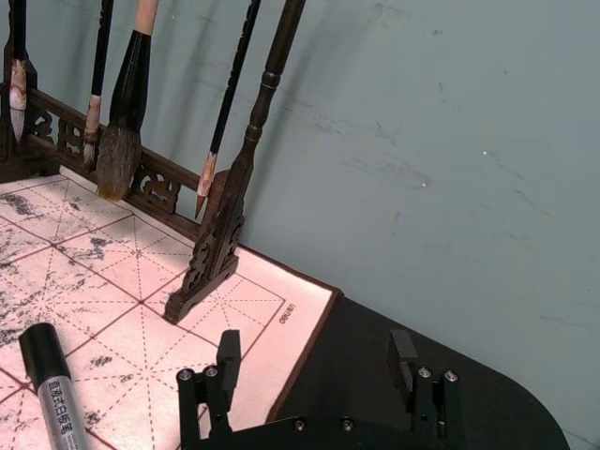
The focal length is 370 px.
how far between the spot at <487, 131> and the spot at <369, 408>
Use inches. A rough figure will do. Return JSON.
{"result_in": 11}
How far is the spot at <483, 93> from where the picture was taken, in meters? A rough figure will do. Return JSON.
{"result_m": 0.34}
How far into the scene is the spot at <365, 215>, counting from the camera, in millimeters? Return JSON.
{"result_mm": 411}
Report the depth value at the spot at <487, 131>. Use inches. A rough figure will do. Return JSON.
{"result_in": 14}
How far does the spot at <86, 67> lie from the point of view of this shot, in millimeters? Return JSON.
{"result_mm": 449}
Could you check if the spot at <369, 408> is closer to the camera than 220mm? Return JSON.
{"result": false}
